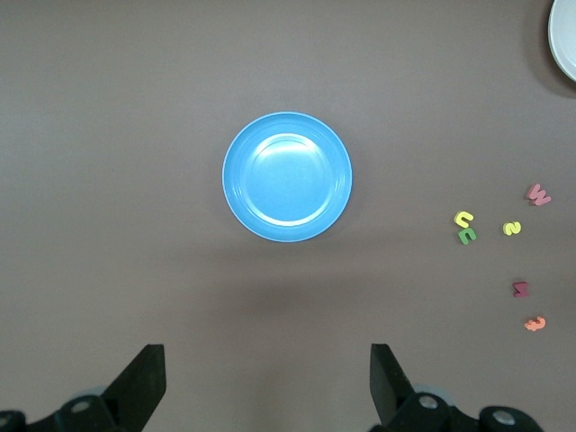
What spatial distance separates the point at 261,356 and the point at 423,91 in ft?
1.665

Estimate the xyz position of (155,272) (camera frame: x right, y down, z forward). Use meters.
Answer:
(-0.226, 0.087, 0.580)

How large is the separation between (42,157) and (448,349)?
74.4cm

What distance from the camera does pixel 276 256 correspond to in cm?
57.4

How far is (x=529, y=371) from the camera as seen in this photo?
1.969ft

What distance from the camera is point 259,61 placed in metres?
0.529

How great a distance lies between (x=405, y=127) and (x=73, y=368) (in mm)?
696

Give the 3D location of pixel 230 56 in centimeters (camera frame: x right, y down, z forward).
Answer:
(-9.1, -24.9, 52.8)

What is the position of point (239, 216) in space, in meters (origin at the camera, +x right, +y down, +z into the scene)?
(-0.079, -0.005, 0.543)

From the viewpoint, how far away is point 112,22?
522 millimetres

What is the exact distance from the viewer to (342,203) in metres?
0.537

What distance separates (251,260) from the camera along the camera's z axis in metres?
0.575

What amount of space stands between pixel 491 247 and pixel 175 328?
0.548 meters

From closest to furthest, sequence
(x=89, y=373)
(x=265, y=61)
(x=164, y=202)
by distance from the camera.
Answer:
(x=265, y=61)
(x=164, y=202)
(x=89, y=373)

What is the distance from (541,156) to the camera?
54.5cm

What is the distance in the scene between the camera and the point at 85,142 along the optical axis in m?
0.549

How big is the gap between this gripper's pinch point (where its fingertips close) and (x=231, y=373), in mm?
496

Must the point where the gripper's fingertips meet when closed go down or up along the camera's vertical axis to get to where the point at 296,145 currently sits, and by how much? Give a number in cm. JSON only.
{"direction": "up", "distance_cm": 17.8}

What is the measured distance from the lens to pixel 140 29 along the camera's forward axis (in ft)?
1.716

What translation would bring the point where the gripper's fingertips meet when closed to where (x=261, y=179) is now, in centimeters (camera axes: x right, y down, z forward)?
(-3.6, -12.6, 38.4)

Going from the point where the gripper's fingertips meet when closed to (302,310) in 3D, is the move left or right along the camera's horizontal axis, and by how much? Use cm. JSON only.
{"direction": "right", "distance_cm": 3.1}

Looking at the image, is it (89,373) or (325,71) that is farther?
(89,373)

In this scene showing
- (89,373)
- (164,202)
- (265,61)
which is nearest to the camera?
(265,61)

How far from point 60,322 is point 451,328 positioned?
670 mm

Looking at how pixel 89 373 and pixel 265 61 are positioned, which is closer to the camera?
pixel 265 61

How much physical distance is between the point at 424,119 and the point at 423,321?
333mm
